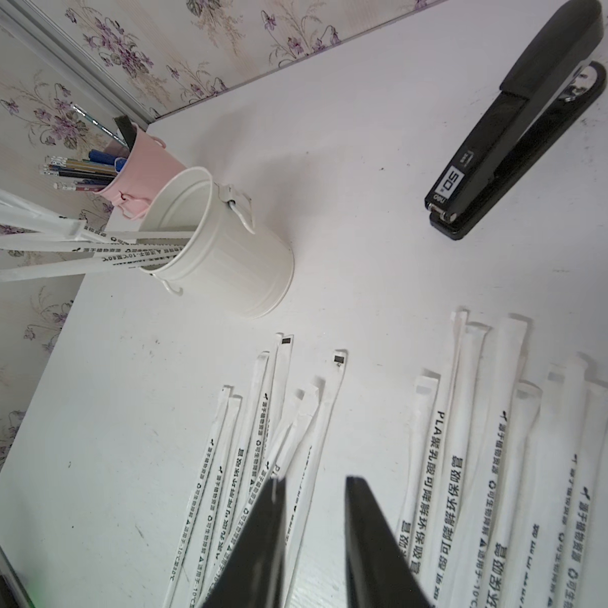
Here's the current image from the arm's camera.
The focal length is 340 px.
Is it the pink cup or the black stapler @ <553, 85> that's closer to the gripper fingers?
Answer:
the black stapler
